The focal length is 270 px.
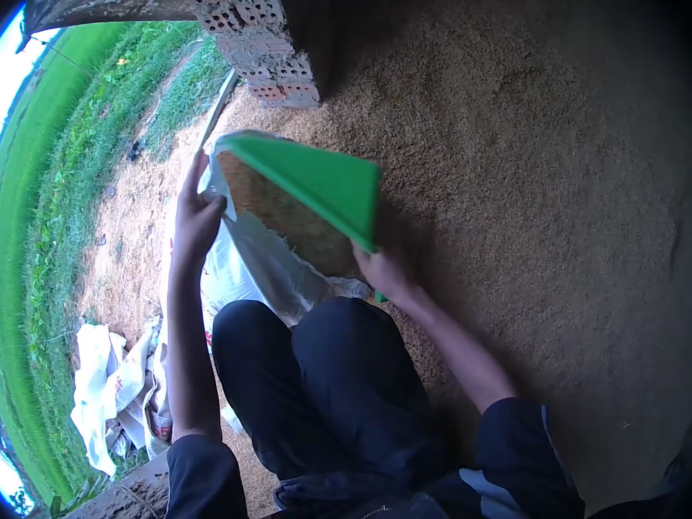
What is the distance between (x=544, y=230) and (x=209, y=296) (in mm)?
870

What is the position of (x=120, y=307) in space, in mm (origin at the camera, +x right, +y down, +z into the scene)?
(-1269, 261, 1077)

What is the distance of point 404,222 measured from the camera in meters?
0.651

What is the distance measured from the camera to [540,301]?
573 mm

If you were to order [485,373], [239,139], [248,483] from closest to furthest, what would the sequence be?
1. [239,139]
2. [485,373]
3. [248,483]

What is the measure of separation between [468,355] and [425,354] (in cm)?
24.2

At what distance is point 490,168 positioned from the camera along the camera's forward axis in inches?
23.54

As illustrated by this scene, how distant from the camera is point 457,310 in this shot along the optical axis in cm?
63.1

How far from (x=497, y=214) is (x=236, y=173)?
2.088 feet

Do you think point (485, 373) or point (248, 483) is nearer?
point (485, 373)

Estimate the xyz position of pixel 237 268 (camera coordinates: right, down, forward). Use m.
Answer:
(-0.202, 0.015, 0.466)

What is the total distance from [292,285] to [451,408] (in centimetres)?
47.8

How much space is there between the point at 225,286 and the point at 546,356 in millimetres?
821

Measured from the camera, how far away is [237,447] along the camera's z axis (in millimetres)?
618

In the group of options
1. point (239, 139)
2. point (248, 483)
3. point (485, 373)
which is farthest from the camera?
point (248, 483)

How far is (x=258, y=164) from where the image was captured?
0.990ft

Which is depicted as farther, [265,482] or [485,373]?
[265,482]

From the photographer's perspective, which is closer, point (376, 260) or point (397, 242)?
point (376, 260)

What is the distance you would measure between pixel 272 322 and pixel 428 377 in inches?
17.30

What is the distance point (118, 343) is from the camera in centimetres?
96.4

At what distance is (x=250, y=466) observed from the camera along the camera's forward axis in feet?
1.890

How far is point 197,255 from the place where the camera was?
0.295 m

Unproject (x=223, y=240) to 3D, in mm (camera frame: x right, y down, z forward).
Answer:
(-218, -35, 437)
